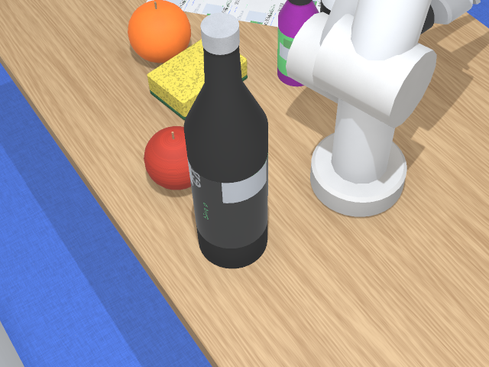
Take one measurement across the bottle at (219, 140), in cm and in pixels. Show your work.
Actual size ≈ 7.3 cm
Endpoints: (186, 140), (267, 140)
Apparent size = 267 - 186 = 81 px
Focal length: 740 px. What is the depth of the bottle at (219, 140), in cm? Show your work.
Distance from the camera = focal length × actual size / apparent size = 740 × 7.3 / 81 = 66.7 cm
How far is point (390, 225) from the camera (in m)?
0.814
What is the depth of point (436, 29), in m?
1.011
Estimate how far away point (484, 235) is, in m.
0.804
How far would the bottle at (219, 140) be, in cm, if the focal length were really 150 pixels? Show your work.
Distance from the camera = focal length × actual size / apparent size = 150 × 7.3 / 81 = 13.5 cm
